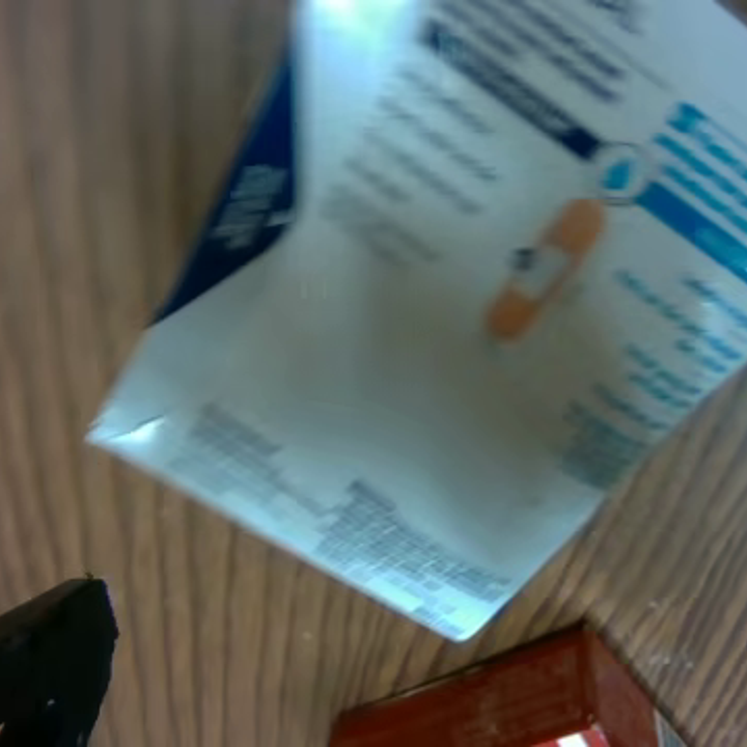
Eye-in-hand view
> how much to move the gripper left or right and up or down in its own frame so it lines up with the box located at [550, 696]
31 mm to the right, 69 mm down.
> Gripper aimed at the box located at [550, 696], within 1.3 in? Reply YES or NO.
NO.
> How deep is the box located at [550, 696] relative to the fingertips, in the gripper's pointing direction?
Approx. 45 mm.
